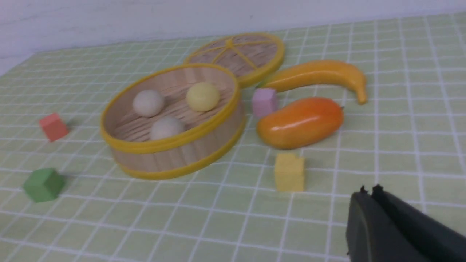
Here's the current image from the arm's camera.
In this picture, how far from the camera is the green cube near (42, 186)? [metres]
0.492
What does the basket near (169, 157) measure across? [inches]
8.2
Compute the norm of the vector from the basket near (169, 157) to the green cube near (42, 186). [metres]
0.202
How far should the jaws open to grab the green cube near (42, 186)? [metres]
0.053
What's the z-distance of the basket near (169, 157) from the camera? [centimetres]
45.8
